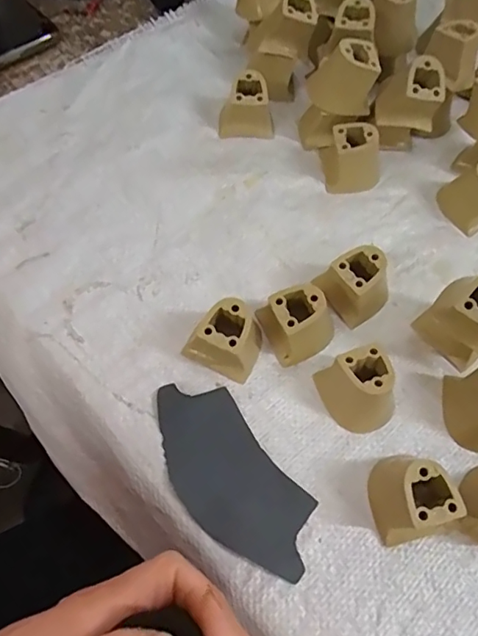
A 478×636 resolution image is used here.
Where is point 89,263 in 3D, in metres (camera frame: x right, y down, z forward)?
(-0.102, -0.037, 0.338)

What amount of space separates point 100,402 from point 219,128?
0.24 m

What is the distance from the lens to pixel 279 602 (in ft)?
0.85

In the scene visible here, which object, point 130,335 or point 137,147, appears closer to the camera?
point 130,335

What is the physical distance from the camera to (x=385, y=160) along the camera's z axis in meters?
0.40

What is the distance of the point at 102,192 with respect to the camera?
367mm

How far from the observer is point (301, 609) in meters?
0.26

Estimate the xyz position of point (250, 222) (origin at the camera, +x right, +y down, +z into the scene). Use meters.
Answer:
(0.008, -0.069, 0.363)

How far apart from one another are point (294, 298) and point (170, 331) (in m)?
0.08

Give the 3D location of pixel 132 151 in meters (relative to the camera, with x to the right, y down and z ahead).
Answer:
(-0.083, -0.130, 0.387)

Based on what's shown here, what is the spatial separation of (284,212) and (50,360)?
19.3 cm

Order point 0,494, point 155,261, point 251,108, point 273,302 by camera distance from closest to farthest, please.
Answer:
point 273,302 → point 155,261 → point 251,108 → point 0,494

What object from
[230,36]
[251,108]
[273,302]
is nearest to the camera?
[273,302]

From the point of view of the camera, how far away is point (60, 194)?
14.28 inches

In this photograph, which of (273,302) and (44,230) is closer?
(273,302)

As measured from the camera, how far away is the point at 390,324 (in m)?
0.33

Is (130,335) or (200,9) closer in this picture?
(130,335)

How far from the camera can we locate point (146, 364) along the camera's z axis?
0.31 m

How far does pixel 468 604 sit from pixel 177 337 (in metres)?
0.22

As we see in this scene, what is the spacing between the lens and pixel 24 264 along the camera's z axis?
335 millimetres

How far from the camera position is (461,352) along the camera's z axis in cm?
31.9

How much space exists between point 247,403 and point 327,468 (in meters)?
0.06

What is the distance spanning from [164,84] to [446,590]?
41.8 cm
